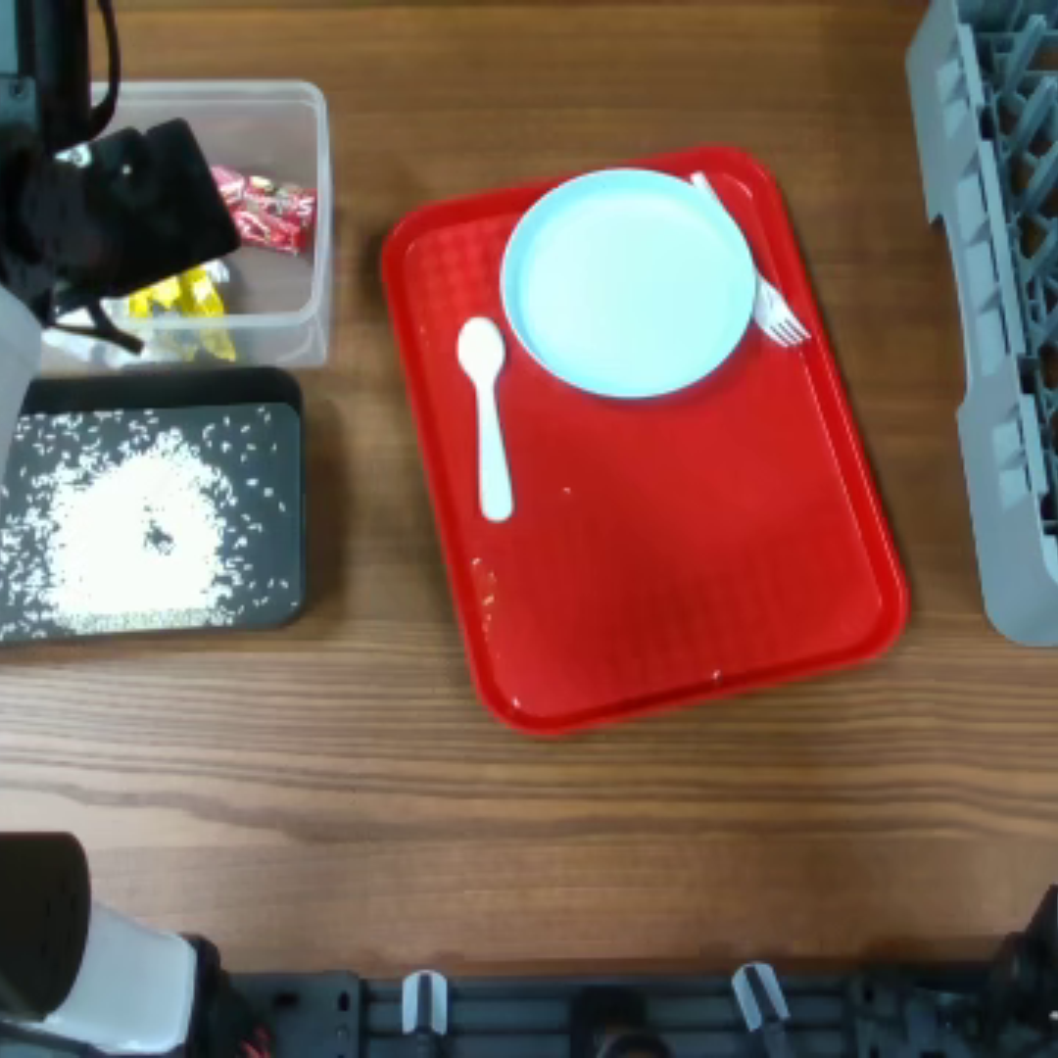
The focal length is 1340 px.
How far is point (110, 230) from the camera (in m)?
0.58
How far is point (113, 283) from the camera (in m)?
0.63
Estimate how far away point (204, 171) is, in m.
0.65
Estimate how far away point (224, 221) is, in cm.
65.2
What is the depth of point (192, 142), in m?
0.65
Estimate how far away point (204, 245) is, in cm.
65.2
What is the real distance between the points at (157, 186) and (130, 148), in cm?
2.0
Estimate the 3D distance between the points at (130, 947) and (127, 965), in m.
0.008
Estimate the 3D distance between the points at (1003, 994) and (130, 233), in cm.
58.9
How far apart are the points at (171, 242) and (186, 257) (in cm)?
0.9
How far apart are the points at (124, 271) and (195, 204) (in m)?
0.05
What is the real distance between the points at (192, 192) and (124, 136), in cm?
4.1
